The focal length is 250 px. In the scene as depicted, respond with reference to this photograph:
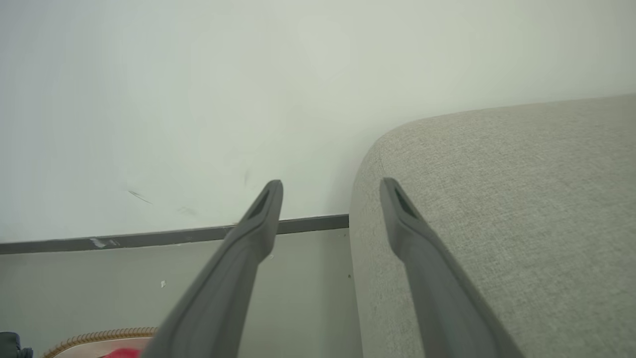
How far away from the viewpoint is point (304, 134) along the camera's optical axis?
442 mm

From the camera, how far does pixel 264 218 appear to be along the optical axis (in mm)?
87

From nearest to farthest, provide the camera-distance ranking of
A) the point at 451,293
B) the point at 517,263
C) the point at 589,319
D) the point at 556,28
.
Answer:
the point at 451,293
the point at 589,319
the point at 517,263
the point at 556,28

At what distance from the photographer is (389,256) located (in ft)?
0.653

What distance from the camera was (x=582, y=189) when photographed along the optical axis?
0.160m

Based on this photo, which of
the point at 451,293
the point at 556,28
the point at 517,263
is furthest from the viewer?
the point at 556,28

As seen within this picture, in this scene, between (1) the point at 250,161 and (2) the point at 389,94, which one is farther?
(1) the point at 250,161

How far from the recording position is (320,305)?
480 mm

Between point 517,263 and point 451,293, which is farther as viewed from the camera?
point 517,263

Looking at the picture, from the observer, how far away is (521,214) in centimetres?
15.8

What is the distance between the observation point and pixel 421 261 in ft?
0.235

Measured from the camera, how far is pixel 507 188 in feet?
0.580

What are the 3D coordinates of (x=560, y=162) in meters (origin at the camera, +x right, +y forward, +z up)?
(0.184, 0.182, 0.010)

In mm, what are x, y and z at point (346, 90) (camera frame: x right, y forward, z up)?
(43, 391, 136)

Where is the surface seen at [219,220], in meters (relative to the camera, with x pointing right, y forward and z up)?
(-0.241, 0.594, -0.105)

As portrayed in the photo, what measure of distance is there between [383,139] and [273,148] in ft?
0.749

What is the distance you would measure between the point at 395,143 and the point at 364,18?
182mm

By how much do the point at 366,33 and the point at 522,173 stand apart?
26.5 cm

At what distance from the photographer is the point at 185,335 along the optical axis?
0.053m

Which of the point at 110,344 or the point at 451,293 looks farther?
the point at 110,344

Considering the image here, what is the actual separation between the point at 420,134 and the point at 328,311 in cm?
37.5

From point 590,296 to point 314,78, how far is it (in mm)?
366

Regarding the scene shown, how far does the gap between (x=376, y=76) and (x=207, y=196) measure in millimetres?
420
